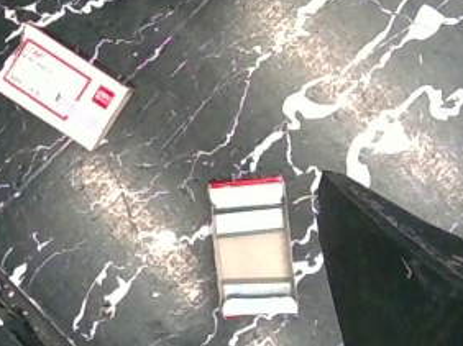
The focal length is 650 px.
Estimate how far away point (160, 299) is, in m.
0.347
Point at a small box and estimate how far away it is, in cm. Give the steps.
Pixel: (252, 228)
Opposite edges: (245, 181), (260, 314)
Size in the image = sqrt((260 - 245)^2 + (314 - 181)^2) = 134 px
Real size ≈ 6.9 cm
Depth = focal length * real size / size in the image = 650 * 6.9 / 134 = 33.5 cm
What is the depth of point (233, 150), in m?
0.341
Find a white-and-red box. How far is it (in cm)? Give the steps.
Pixel: (55, 84)
Opposite edges: (12, 56), (114, 122)
Size in the image = sqrt((114 - 12)^2 + (122 - 56)^2) = 121 px
Real size ≈ 6.6 cm
Depth = focal length * real size / size in the image = 650 * 6.6 / 121 = 35.5 cm
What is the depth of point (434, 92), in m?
0.328
